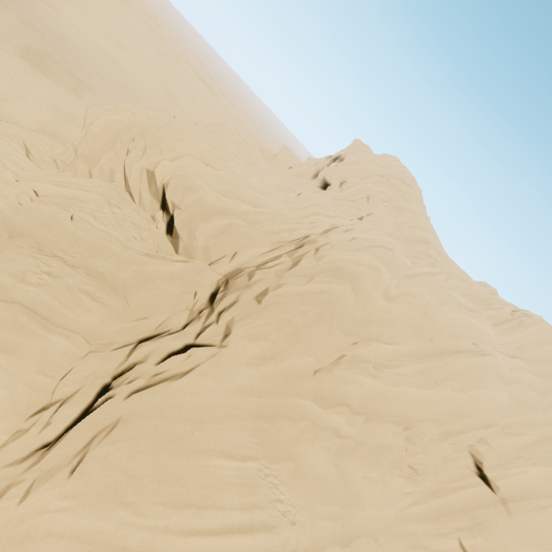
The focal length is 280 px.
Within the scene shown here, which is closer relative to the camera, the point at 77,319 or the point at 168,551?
the point at 168,551

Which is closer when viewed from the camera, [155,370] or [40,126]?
[155,370]

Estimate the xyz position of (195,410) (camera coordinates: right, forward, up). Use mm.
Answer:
(-2502, 8562, -4161)

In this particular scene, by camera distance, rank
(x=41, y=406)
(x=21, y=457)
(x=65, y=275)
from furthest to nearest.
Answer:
(x=65, y=275)
(x=41, y=406)
(x=21, y=457)

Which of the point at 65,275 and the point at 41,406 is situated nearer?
the point at 41,406

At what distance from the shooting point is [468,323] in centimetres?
1407

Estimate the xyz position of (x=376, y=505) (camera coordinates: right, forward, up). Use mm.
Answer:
(3908, 10734, -8940)

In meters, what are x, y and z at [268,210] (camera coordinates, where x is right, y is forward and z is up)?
(-0.39, 14.71, 3.47)

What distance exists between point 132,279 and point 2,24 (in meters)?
49.2

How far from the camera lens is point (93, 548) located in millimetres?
6590

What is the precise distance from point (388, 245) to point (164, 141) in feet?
41.9

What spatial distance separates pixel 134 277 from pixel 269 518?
10645 millimetres

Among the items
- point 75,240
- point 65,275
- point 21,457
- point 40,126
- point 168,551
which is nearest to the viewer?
point 168,551

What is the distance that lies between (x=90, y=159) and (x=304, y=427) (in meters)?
20.6

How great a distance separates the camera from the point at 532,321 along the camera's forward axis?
55.2 feet

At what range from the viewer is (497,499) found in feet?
42.8

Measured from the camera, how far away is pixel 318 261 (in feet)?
35.0

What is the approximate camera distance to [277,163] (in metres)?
28.4

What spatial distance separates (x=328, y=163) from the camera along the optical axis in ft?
82.8

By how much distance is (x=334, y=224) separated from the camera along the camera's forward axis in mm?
15625

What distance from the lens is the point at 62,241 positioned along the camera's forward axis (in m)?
12.0

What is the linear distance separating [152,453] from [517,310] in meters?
22.1

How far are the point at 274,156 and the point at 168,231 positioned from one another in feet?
60.1
